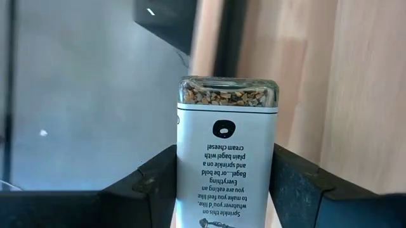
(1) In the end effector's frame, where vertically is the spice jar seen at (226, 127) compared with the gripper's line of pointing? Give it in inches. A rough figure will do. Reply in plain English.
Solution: In the wrist view, the vertical jog that puts the tool tip in line with the spice jar seen at (226, 127) is 1 inch up.
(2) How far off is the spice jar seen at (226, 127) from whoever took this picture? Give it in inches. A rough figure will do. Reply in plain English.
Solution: The spice jar seen at (226, 127) appears at a camera distance of 3 inches.
